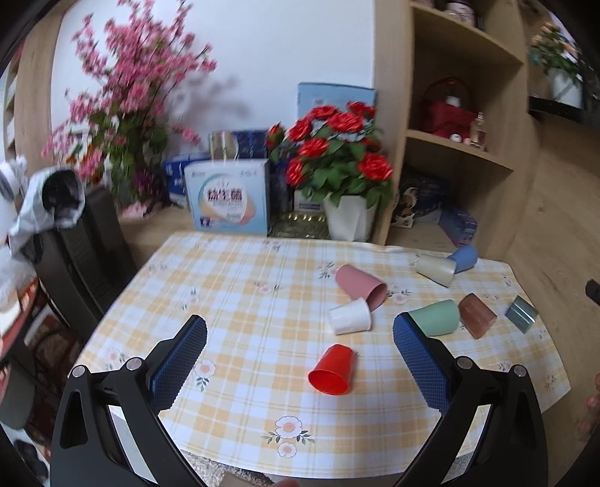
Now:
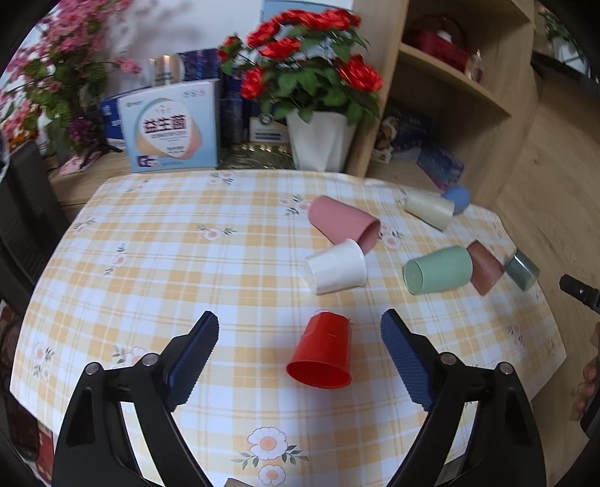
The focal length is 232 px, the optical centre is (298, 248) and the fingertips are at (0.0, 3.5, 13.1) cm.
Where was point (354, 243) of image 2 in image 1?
[363, 301]
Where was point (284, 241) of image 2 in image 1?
[317, 297]
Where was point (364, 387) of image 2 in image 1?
[361, 398]
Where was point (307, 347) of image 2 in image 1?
[322, 365]
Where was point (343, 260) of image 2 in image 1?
[354, 312]
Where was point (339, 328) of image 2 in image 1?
[344, 354]
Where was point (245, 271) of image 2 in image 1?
[288, 316]
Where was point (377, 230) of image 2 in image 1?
[385, 290]
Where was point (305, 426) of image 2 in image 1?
[316, 419]
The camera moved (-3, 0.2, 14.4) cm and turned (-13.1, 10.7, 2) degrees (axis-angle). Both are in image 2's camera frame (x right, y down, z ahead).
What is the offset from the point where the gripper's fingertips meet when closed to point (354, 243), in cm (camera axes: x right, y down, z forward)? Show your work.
Match in image 1: (363, 301)
Lens distortion: too large to triangulate
Depth by eye ≈ 28.8 cm
Right of the camera ≈ 7.1 cm
Down from the camera ≈ -0.7 cm
From the fingertips = (right, down, depth) - fingertips = (7.1, -0.7, 28.8) - (0.0, 3.5, 13.1) = (7.1, -4.2, 15.7) cm
Between the fingers? no
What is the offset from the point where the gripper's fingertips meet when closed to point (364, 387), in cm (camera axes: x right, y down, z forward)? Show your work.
Match in image 1: (361, 398)
Lens distortion: too large to triangulate
Depth by eye ≈ 22.3 cm
Right of the camera ≈ 7.6 cm
Down from the camera ≈ 15.9 cm
From the fingertips = (right, down, depth) - fingertips = (7.6, 15.9, 22.3) - (0.0, 3.5, 13.1) = (7.6, 12.4, 9.2) cm
Between the fingers? no
